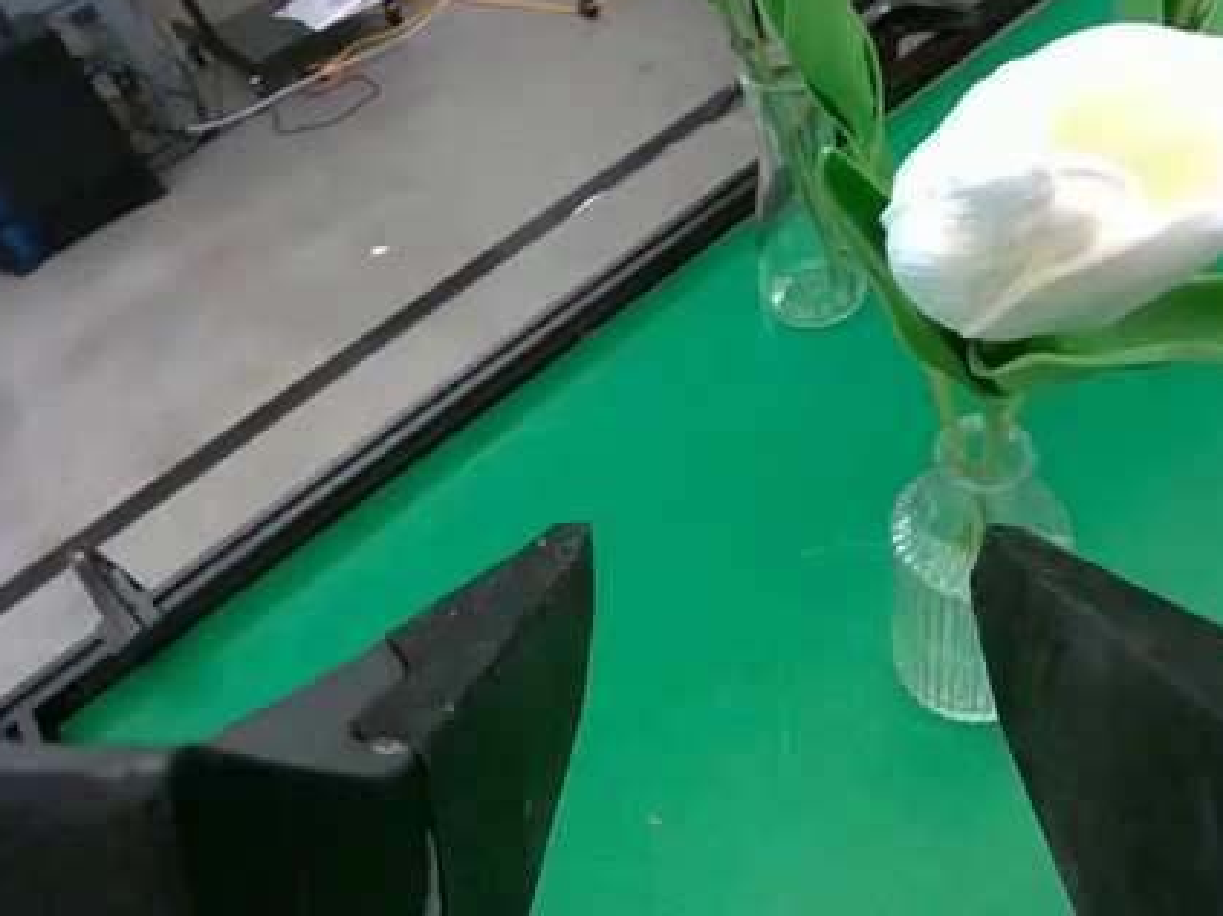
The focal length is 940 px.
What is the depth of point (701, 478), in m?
0.47
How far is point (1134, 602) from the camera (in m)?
0.08
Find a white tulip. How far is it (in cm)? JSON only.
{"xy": [1103, 169], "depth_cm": 8.1}
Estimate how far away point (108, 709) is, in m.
0.44
